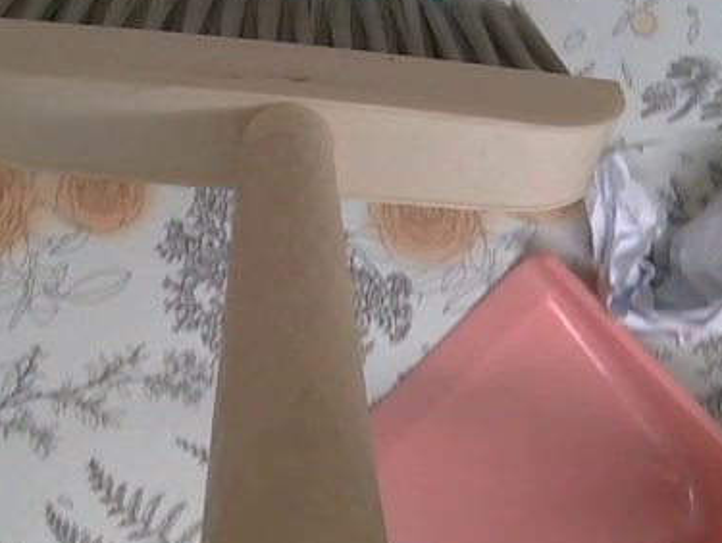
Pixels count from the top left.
**Quick sanity check: the spot at (x=488, y=488) more than 600 mm out from the camera? (Y/N)**
N.

**Could you estimate how far the spot at (x=586, y=257) is from the camera? A rough figure will do.**
268 mm.

**Which has more distance from the camera: the spot at (x=99, y=376) or the spot at (x=64, y=83)?**
The spot at (x=99, y=376).

